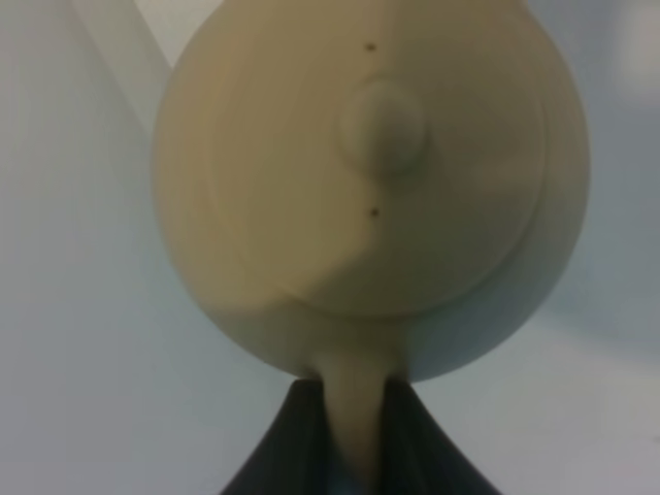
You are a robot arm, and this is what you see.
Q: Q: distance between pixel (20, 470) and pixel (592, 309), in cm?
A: approximately 28.3 centimetres
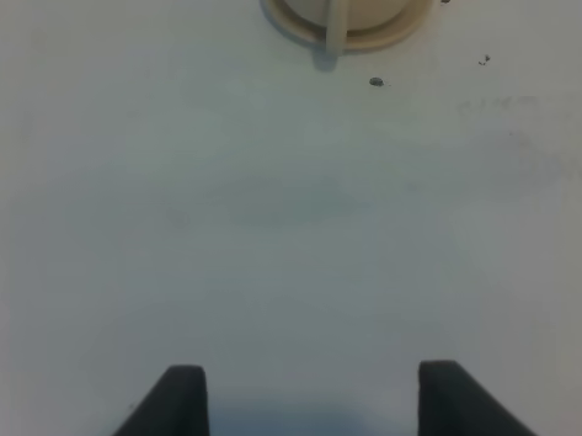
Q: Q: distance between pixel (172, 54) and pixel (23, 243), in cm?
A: approximately 14.2 centimetres
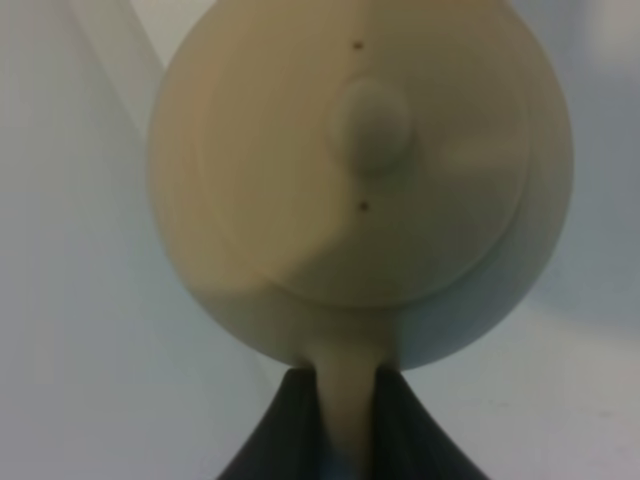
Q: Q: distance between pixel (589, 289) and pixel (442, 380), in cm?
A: approximately 8.2 centimetres
